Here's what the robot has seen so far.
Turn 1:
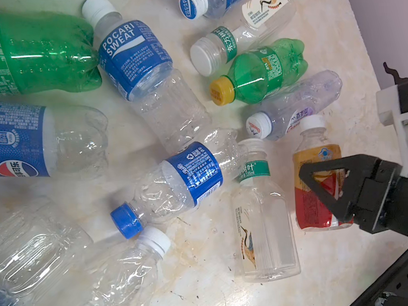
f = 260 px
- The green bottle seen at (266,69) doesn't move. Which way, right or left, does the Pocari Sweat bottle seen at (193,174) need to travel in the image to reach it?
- right
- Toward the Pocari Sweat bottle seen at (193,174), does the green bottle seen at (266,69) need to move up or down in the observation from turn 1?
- down
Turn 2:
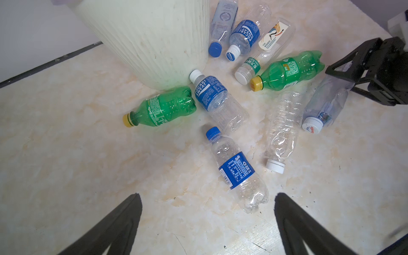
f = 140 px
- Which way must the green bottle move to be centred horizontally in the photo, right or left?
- left
